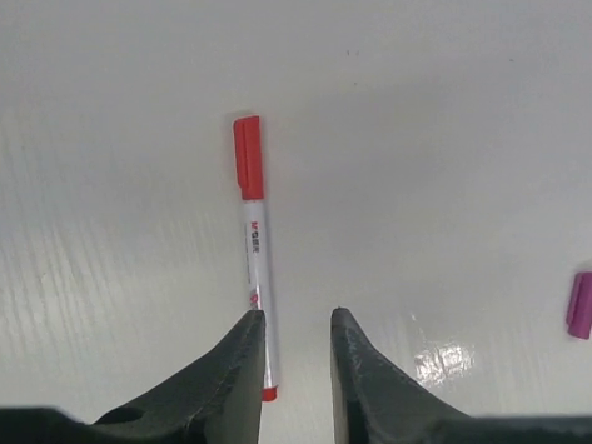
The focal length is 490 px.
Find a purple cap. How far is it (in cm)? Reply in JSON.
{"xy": [587, 285], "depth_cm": 28.6}
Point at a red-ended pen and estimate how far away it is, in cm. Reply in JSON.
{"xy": [245, 126], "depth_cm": 23.2}
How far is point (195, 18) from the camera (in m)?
0.23
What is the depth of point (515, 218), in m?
0.28
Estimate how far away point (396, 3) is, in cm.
25.8
